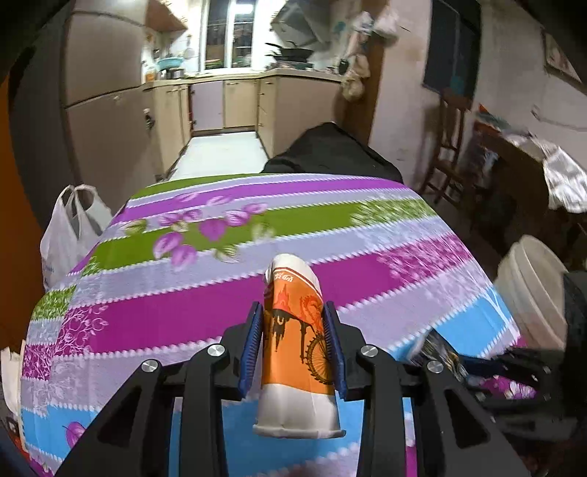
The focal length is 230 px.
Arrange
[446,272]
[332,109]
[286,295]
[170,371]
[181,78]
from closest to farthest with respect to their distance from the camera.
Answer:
[170,371]
[286,295]
[446,272]
[332,109]
[181,78]

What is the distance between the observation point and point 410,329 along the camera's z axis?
0.194 metres

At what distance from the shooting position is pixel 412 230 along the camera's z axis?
1.042 ft

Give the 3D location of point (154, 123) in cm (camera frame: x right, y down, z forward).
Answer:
(-93.0, -84.7, 112.5)

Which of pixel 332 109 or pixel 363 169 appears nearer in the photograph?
pixel 363 169

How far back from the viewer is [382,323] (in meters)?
0.199

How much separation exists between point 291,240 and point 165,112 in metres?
1.721

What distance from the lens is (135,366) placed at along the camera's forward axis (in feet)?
0.467

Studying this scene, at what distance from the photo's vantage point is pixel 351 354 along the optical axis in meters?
0.074

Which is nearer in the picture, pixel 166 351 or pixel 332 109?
pixel 166 351

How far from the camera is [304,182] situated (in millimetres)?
400

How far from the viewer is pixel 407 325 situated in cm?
19.7

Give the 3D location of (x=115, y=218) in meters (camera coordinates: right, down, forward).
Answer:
(-0.302, -0.053, 0.292)

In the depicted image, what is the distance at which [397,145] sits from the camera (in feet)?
4.389

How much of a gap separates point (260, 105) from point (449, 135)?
5.997 ft

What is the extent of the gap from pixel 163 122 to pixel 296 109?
981 millimetres

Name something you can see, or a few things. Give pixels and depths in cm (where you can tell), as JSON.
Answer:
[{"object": "white plastic bag", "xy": [66, 239]}, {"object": "wooden chair", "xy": [448, 154], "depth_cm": 137.9}, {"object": "striped tablecloth", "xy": [191, 316], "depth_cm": 19.0}, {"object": "pale bucket", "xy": [525, 292]}]

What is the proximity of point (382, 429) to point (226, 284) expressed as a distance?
20.2 centimetres
